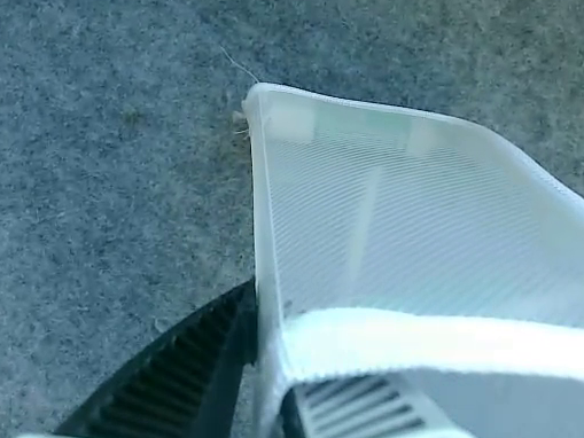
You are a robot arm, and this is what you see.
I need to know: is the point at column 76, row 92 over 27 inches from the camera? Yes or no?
No.
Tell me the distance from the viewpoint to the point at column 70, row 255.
Estimated at 11.1 inches.
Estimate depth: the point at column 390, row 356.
Looks like 3.9 inches.
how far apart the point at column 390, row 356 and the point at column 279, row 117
About 7.2 inches.
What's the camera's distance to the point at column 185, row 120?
I'd say 11.4 inches.
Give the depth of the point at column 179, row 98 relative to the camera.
I'd say 11.4 inches.
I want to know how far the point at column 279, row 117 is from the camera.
Looks like 10.3 inches.
